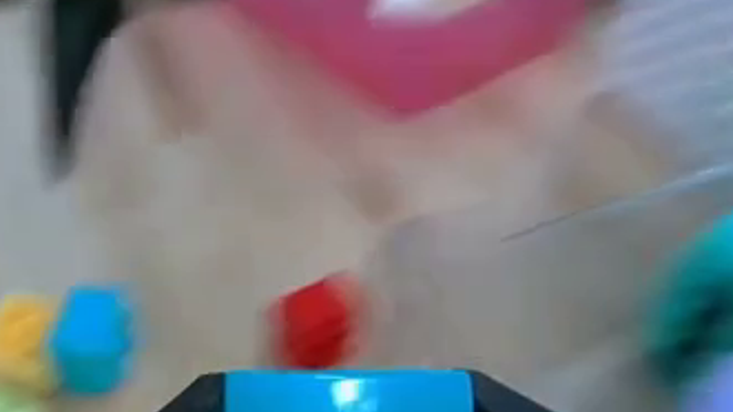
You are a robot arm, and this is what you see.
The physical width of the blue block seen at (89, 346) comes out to 3.1 cm.
